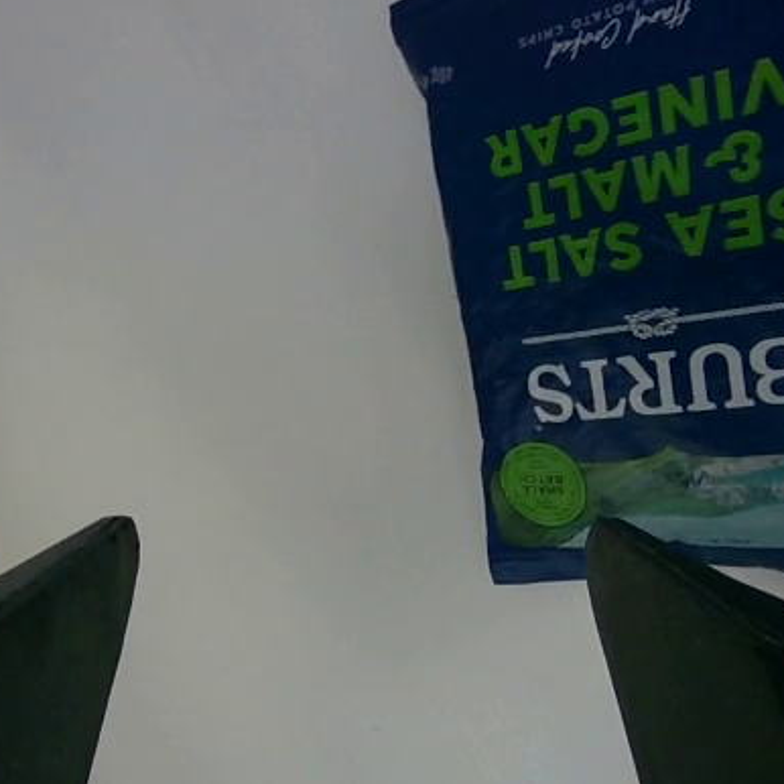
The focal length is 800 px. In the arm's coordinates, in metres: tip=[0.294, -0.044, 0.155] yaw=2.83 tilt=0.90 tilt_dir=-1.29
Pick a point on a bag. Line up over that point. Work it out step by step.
Bag: at (650, 102)
Spot straight below the gripper: (582, 442)
Gap right in the picture: about 0.019 m
Gap up in the picture: about 0.095 m
Picture right, in the arm's axes = (cos(yaw), sin(yaw)) = (cos(2.83), sin(2.83)) = (-0.952, 0.307)
Picture up, in the arm's axes = (-sin(yaw), cos(yaw)) = (-0.307, -0.952)
Move = gap right * picture right + gap up * picture up = 0.019 * (-0.952, 0.307) + 0.095 * (-0.307, -0.952) = (-0.047, -0.085) m
Target = tip + move = (0.294, -0.044) + (-0.047, -0.085) = (0.247, -0.129) m
Length of the move = sqrt((-0.047)^2 + (-0.085)^2) = 0.097 m
Lined up before moving (within 0.02 m)? 0.097 >= 0.02, so no
